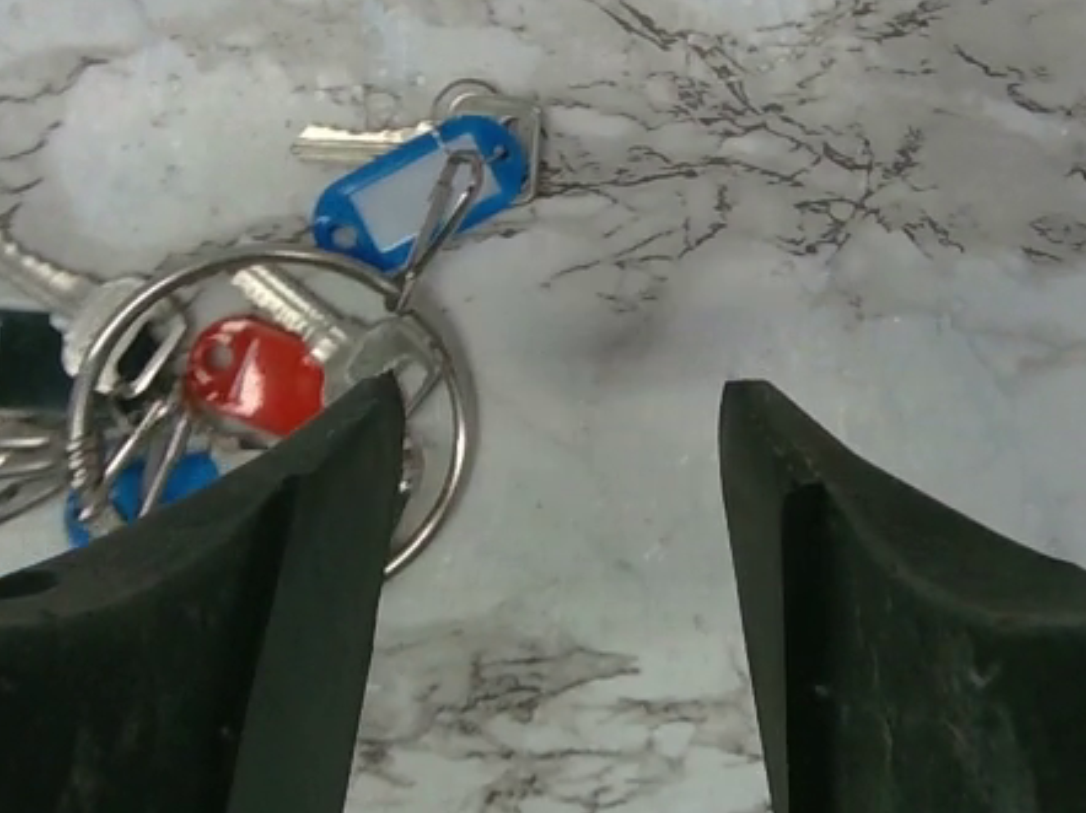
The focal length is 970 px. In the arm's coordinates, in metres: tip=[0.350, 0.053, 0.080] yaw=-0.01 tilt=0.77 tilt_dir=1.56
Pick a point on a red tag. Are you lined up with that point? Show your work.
Red tag: at (251, 372)
Spot straight below the gripper: (567, 325)
Gap right in the picture ≈ -0.069 m
Gap up in the picture ≈ -0.010 m
Picture right, in the arm's axes = (cos(yaw), sin(yaw)) = (cos(-0.01), sin(-0.01)) = (1.000, -0.010)
Picture up, in the arm's axes = (-sin(yaw), cos(yaw)) = (0.010, 1.000)
Move = gap right · picture right + gap up · picture up = -0.069 · (1.000, -0.010) + (-0.010) · (0.010, 1.000) = (-0.069, -0.009) m
Goal = tip + move = (0.350, 0.053) + (-0.069, -0.009) = (0.281, 0.044) m
Length of the move = √((-0.069)² + (-0.009)²) = 0.070 m
Lined up (within 0.02 m)? 0.070 ≥ 0.02, so no
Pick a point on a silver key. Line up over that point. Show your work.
Silver key: at (84, 298)
Spot straight below the gripper: (567, 325)
Gap right in the picture ≈ -0.106 m
Gap up in the picture ≈ 0.007 m
Picture right, in the arm's axes = (cos(yaw), sin(yaw)) = (cos(-0.01), sin(-0.01)) = (1.000, -0.010)
Picture up, in the arm's axes = (-sin(yaw), cos(yaw)) = (0.010, 1.000)
Move = gap right · picture right + gap up · picture up = -0.106 · (1.000, -0.010) + 0.007 · (0.010, 1.000) = (-0.106, 0.008) m
Goal = tip + move = (0.350, 0.053) + (-0.106, 0.008) = (0.244, 0.061) m
Length of the move = √((-0.106)² + 0.008²) = 0.106 m
Lined up to begin with (within 0.02 m)? 0.106 ≥ 0.02, so no
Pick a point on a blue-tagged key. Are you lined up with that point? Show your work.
Blue-tagged key: at (372, 212)
Spot straight below the gripper: (567, 325)
Gap right in the picture ≈ -0.041 m
Gap up in the picture ≈ 0.026 m
Picture right, in the arm's axes = (cos(yaw), sin(yaw)) = (cos(-0.01), sin(-0.01)) = (1.000, -0.010)
Picture up, in the arm's axes = (-sin(yaw), cos(yaw)) = (0.010, 1.000)
Move = gap right · picture right + gap up · picture up = -0.041 · (1.000, -0.010) + 0.026 · (0.010, 1.000) = (-0.041, 0.026) m
Goal = tip + move = (0.350, 0.053) + (-0.041, 0.026) = (0.309, 0.079) m
Length of the move = √((-0.041)² + 0.026²) = 0.049 m
Lined up (within 0.02 m)? 0.049 ≥ 0.02, so no
